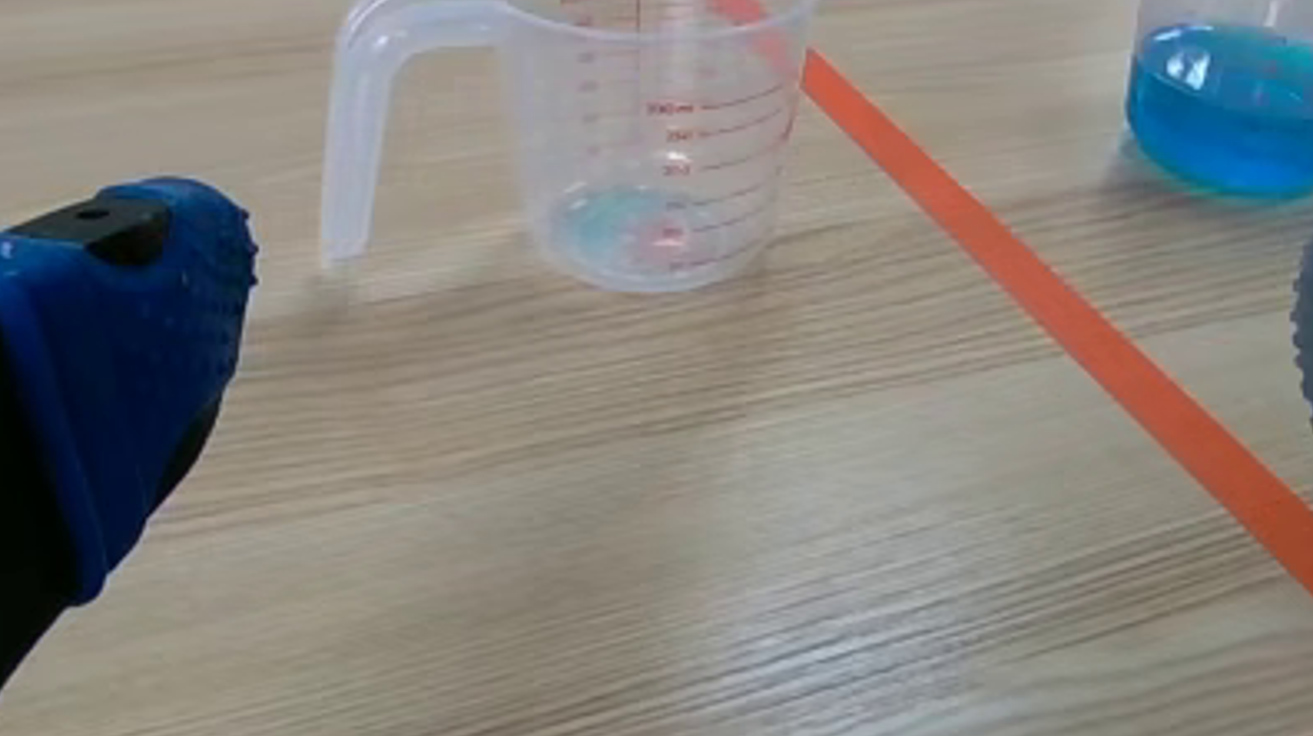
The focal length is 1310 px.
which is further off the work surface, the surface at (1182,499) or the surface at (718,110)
The surface at (718,110)

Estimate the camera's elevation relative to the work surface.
213 mm

